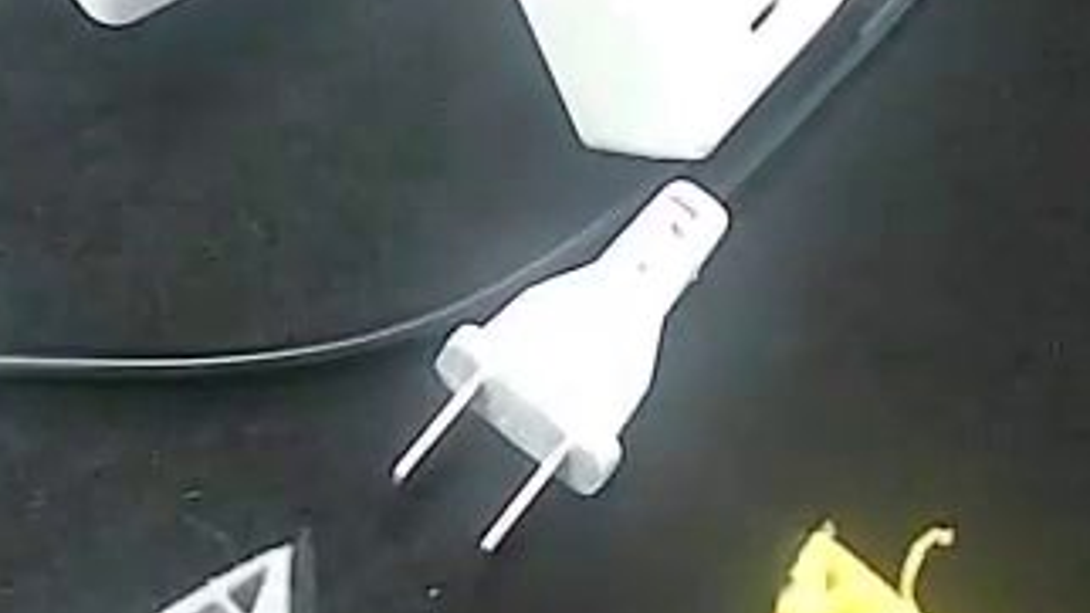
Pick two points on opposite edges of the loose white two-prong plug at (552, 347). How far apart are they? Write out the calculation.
Actual size ≈ 2.1 cm
Endpoints: (487, 318), (648, 391)
Apparent size = √((648 − 487)² + (391 − 318)²) = 177 px
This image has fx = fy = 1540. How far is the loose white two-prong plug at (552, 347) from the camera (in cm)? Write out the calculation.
Distance from the camera = focal length × actual size / apparent size = 1540 × 2.1 / 177 = 18.3 cm
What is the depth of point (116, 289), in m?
0.18
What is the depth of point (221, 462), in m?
0.18
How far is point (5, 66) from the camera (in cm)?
19.0
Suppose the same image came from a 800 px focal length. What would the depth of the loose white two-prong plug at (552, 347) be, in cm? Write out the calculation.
Distance from the camera = focal length × actual size / apparent size = 800 × 2.1 / 177 = 9.5 cm
